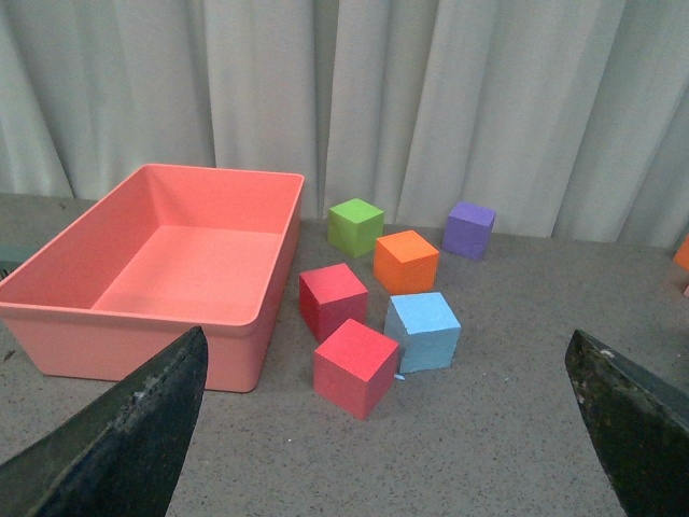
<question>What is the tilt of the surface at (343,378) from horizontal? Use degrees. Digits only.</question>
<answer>89</answer>
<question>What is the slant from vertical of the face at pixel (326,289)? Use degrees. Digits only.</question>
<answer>89</answer>
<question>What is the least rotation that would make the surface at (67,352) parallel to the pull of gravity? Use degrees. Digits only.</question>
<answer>6</answer>
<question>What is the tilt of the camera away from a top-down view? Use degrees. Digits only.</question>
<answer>57</answer>
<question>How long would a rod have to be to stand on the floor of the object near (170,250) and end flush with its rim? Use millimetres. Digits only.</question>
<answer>102</answer>
